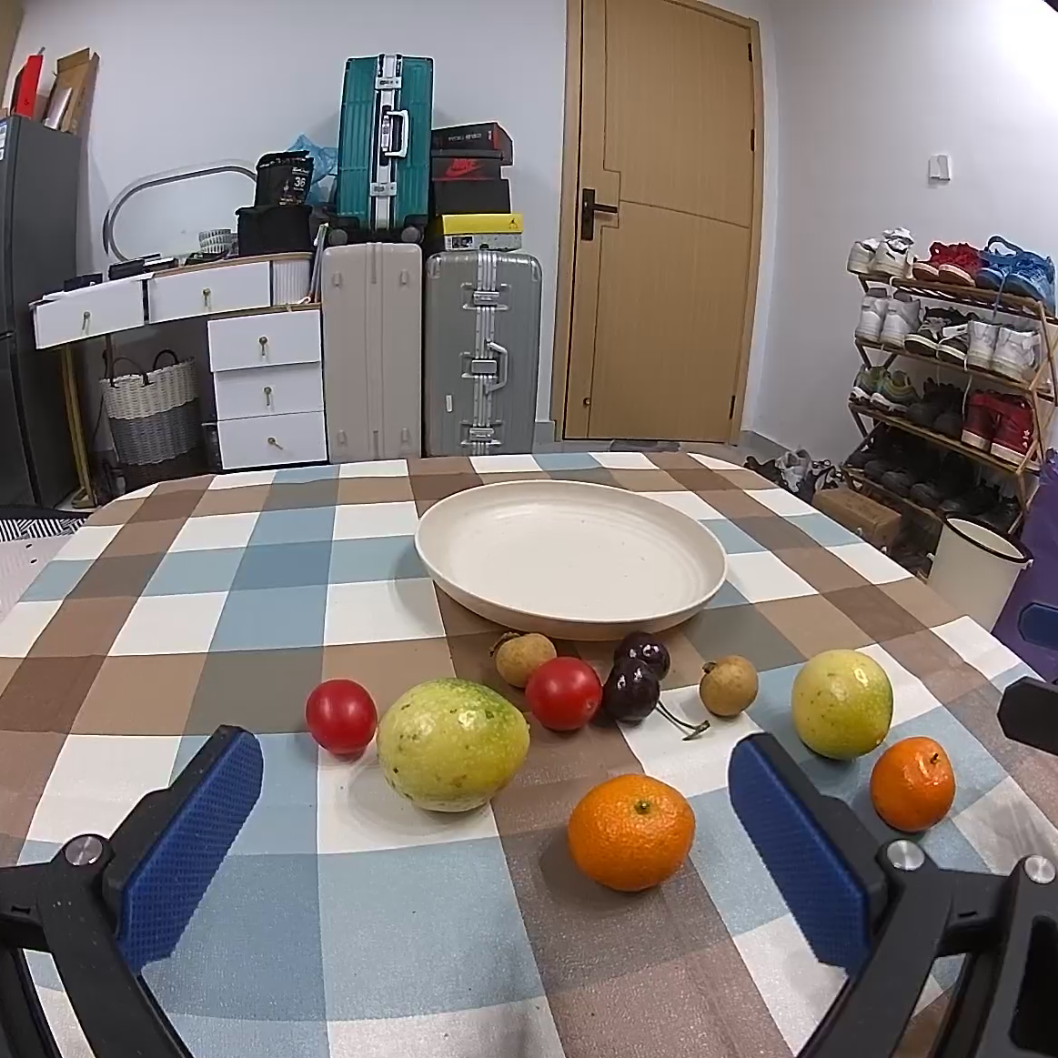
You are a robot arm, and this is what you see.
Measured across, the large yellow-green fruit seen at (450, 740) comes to 2 inches.
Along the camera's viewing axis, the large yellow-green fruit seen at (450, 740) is 7 inches out.
